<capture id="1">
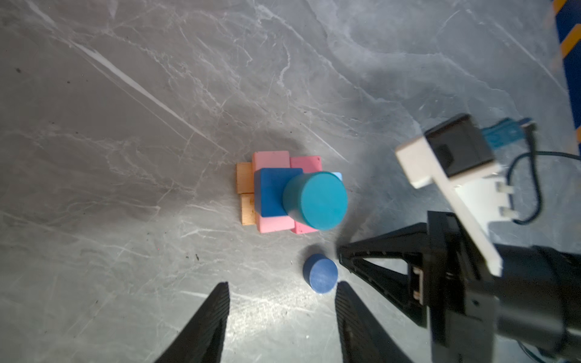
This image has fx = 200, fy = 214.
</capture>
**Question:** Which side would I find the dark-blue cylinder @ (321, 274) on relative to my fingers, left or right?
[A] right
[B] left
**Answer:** A

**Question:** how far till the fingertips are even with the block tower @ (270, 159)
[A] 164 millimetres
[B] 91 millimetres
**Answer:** B

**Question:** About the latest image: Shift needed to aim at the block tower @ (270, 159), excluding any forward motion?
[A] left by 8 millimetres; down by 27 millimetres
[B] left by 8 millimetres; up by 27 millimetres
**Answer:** B

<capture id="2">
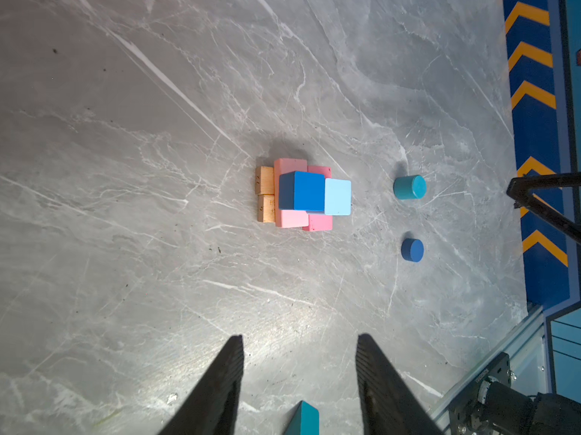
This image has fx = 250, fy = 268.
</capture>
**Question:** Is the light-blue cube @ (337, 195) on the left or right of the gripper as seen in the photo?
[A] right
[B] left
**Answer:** A

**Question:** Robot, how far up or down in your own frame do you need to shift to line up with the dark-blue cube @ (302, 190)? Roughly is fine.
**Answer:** up by 6 millimetres

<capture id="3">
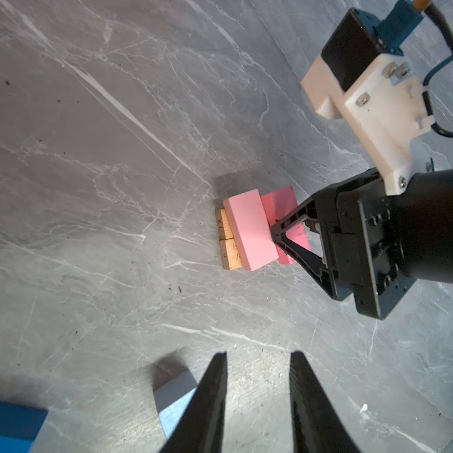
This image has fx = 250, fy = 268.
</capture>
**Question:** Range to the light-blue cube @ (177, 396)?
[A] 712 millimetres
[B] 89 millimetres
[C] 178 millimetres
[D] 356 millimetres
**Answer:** C

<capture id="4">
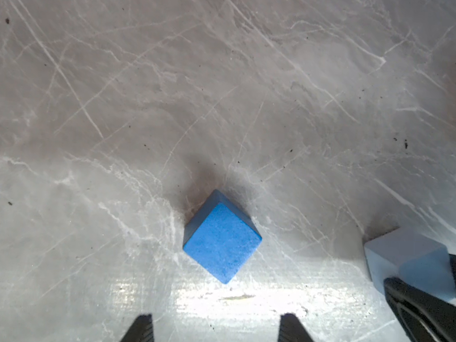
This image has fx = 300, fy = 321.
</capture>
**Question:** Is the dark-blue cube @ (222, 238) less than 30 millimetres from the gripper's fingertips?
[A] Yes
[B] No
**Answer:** B

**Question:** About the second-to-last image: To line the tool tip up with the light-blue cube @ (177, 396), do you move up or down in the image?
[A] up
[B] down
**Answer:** B

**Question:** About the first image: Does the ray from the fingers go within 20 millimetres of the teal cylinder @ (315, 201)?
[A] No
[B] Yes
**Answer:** A

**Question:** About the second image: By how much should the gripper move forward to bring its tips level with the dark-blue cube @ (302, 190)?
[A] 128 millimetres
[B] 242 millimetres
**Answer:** A

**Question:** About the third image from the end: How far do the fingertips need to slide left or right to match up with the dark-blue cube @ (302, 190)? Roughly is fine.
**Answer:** right by 4 millimetres

